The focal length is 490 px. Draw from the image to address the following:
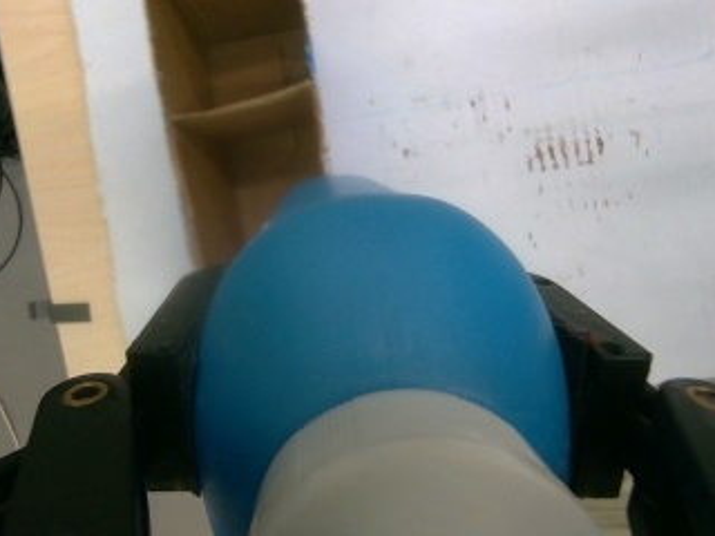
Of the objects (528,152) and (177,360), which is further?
(528,152)

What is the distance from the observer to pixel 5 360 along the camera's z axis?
46.71 inches

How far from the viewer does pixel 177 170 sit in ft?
1.009

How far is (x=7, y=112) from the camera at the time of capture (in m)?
1.102

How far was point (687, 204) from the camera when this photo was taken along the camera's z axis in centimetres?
48.4

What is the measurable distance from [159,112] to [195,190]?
0.187m

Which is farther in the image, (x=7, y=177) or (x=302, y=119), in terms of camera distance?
(x=7, y=177)

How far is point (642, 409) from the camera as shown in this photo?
78 millimetres

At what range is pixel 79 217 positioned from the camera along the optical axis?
0.489 metres

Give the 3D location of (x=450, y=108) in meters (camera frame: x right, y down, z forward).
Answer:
(0.086, -0.151, 0.467)

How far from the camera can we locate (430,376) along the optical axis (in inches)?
2.57

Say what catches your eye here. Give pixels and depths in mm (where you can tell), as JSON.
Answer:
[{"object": "bottle", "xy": [376, 324], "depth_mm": 67}, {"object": "box", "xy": [242, 135]}]

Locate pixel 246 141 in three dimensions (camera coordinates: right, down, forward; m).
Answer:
(-0.108, -0.123, 0.464)

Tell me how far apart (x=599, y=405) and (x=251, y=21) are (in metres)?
0.436

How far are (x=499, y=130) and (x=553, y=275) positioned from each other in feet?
0.489

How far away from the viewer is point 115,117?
1.532 ft

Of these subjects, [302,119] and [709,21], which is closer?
[302,119]

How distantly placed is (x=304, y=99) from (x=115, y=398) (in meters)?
0.289
